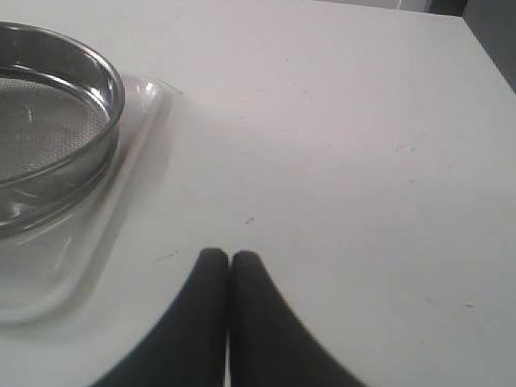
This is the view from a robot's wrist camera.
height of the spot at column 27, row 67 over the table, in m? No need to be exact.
roughly 0.03 m
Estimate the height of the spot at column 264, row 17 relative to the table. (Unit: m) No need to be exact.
roughly 0.00 m
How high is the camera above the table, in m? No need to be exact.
roughly 0.25 m
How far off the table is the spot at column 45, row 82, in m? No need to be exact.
roughly 0.02 m
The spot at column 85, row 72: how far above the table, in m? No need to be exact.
roughly 0.04 m
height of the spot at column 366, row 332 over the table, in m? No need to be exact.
roughly 0.00 m
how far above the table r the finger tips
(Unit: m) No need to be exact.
roughly 0.15 m
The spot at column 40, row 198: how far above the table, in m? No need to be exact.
roughly 0.03 m
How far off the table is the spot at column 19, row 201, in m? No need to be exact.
roughly 0.03 m
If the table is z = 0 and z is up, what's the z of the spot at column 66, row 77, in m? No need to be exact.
roughly 0.03 m
